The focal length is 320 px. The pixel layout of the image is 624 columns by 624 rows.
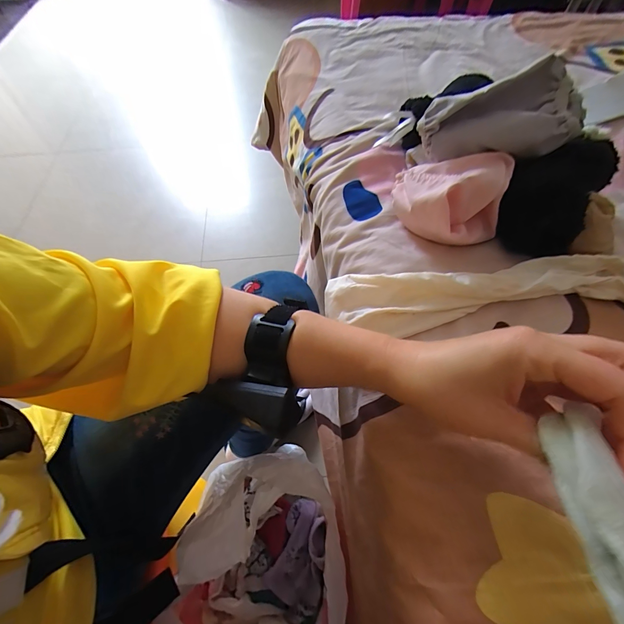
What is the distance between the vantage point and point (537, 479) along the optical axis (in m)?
0.22

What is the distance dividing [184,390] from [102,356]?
67mm

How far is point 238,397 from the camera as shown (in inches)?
9.65

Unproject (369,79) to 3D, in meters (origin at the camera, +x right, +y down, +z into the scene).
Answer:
(0.092, -0.375, 0.512)

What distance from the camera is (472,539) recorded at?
207 millimetres

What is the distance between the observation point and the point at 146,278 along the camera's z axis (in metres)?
0.26

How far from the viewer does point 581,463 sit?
0.15 m

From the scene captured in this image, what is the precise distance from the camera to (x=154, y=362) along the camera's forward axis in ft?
0.80

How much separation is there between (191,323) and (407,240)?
0.23 m

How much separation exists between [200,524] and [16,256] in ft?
1.06

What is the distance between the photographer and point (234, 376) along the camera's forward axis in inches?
10.30

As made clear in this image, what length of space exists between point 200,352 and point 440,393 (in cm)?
17.9

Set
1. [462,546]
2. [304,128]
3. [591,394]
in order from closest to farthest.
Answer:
[591,394], [462,546], [304,128]

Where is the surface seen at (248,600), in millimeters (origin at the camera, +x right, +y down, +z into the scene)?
(-100, 453, 499)

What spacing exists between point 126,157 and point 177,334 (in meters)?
1.18

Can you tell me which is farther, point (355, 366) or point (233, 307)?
point (233, 307)

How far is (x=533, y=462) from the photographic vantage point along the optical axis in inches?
9.00

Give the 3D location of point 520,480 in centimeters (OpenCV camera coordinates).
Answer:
(14.5, 11.8, 22.2)

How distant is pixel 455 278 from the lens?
27.9 cm

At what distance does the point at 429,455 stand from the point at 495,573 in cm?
7.4

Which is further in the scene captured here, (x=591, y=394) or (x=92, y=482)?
(x=92, y=482)

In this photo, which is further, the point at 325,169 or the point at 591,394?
the point at 325,169

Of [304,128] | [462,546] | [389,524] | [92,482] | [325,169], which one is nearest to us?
[462,546]
